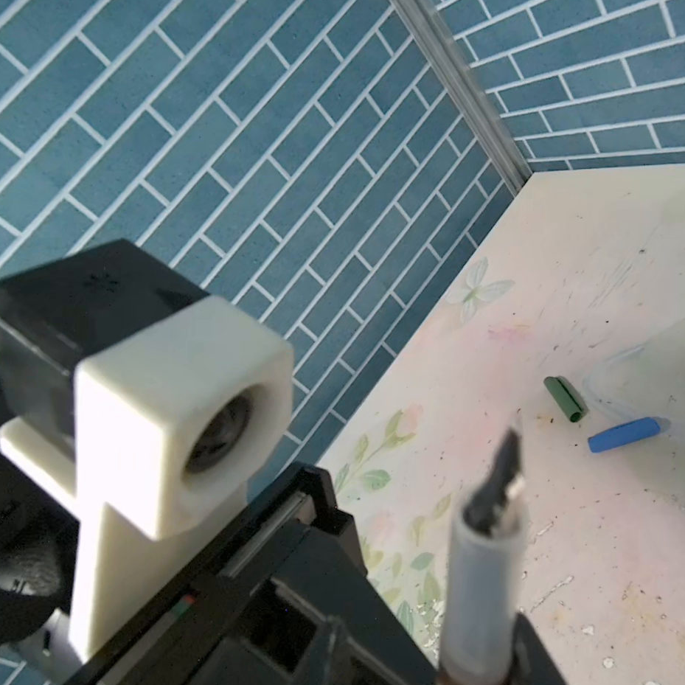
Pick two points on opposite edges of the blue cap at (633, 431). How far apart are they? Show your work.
Actual size ≈ 6.0 cm
Opposite edges: (589, 445), (660, 423)
Apparent size = √((660 − 589)² + (445 − 423)²) = 74 px
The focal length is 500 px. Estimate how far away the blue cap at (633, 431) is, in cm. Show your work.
Depth = focal length × actual size ÷ apparent size = 500 × 6.0 ÷ 74 = 40.5 cm
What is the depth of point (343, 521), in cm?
15.0
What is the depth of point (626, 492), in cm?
40.2
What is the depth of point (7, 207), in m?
0.513
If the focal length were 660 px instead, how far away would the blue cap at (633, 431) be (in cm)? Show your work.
Depth = focal length × actual size ÷ apparent size = 660 × 6.0 ÷ 74 = 53.5 cm
